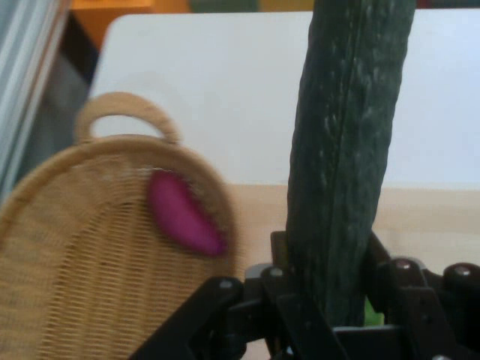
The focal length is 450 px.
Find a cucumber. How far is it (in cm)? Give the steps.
Pixel: (350, 80)
Edge pixels: (292, 149), (386, 165)
Size in the image = √((386 - 292)² + (165 - 149)²) = 95 px
Real size ≈ 3.1 cm
Distance from the camera = focal length · real size / size in the image = 450 · 3.1 / 95 = 14.7 cm
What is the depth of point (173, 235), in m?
0.472
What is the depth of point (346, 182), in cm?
14.4
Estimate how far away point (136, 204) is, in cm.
51.0
